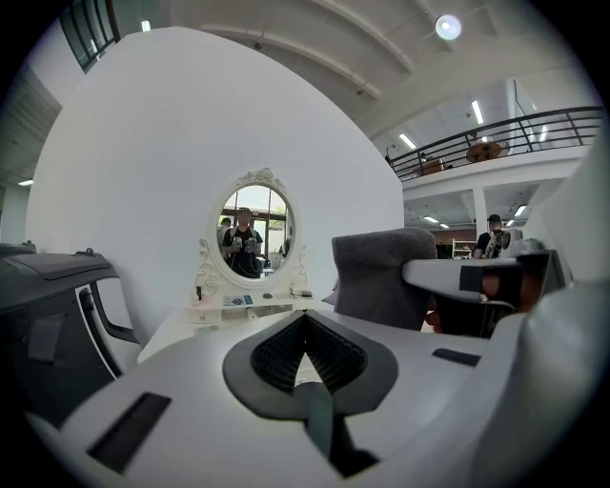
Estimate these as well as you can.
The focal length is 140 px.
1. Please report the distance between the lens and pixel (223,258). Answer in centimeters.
70.3 centimeters
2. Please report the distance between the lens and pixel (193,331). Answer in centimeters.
54.9 centimeters
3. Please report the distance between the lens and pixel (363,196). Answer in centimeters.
118.8 centimeters
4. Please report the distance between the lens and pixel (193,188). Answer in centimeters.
61.2 centimeters
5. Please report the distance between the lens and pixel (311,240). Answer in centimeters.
91.9 centimeters
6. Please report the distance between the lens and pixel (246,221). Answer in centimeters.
76.7 centimeters
